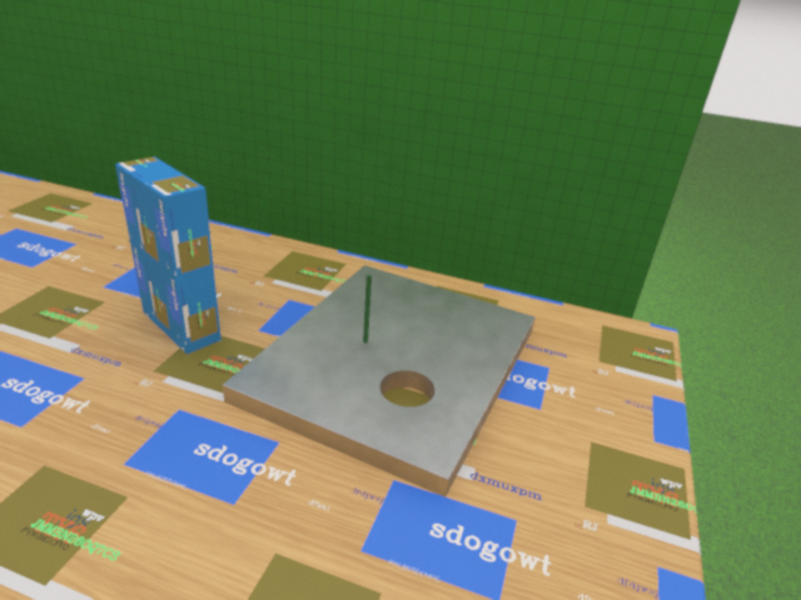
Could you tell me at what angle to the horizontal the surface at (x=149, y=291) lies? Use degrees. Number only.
90
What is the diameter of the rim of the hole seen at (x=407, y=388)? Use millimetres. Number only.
40
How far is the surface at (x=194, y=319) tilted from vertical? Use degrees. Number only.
0
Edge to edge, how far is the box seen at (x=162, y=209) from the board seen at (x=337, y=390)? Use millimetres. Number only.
50
